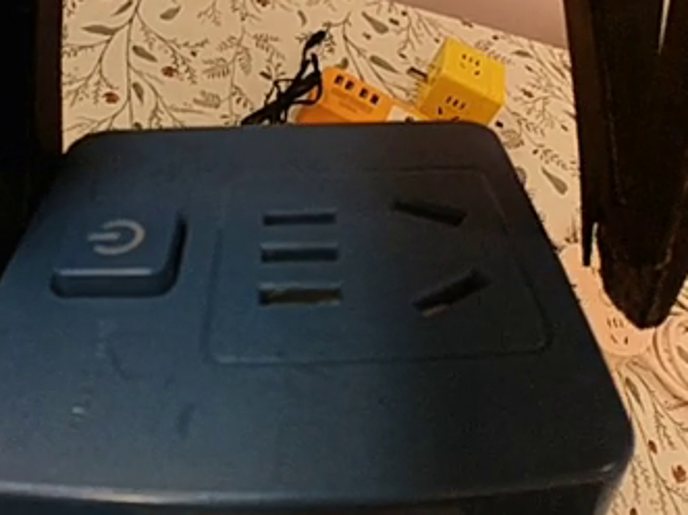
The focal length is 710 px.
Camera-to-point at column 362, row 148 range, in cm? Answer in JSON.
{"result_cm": 8.7}
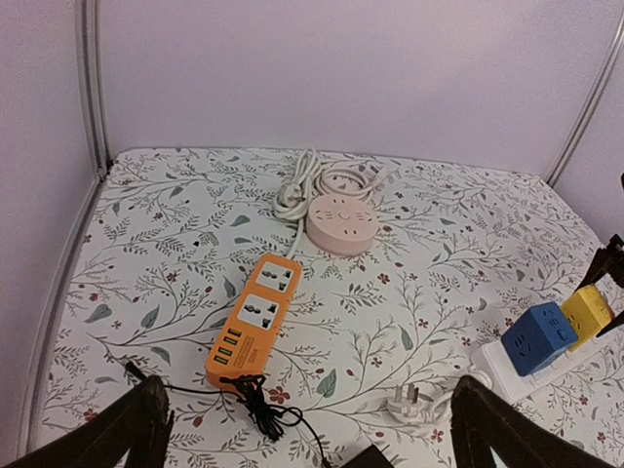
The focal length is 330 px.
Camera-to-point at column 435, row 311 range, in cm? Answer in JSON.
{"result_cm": 39.5}
